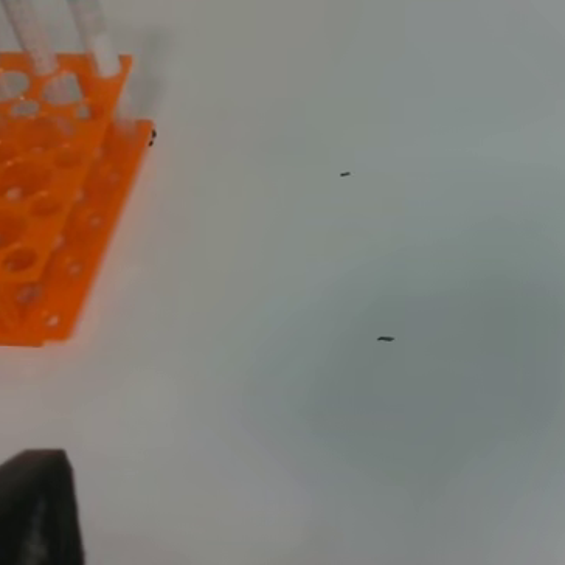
the rack at pixel <2, 202> left-right relation to gripper	left
the rack at pixel <2, 202> depth along approach from the fingertips	344 millimeters
